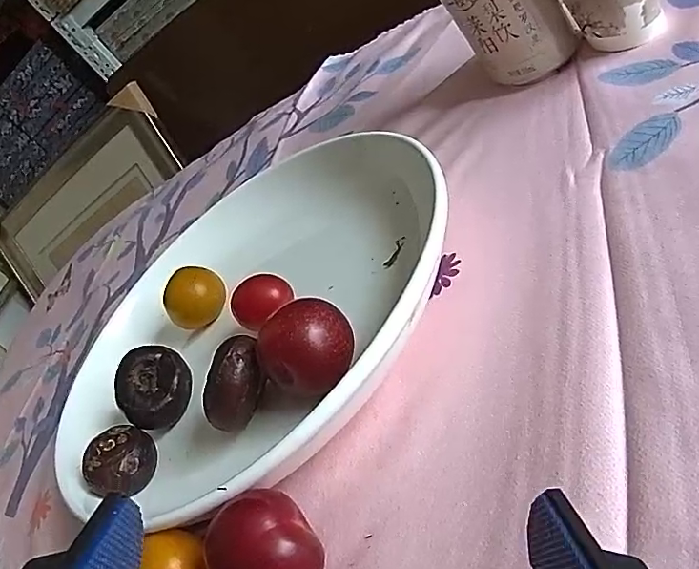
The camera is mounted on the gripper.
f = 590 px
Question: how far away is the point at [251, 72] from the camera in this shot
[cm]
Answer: Depth: 114.2 cm.

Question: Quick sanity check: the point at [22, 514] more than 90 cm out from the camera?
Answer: no

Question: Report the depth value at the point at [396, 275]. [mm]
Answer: About 266 mm from the camera.

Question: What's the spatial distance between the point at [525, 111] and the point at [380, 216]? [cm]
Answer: Estimated: 10.4 cm.

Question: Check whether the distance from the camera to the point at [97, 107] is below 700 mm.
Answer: no

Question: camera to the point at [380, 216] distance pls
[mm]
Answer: The camera is 311 mm from the point at [380, 216].

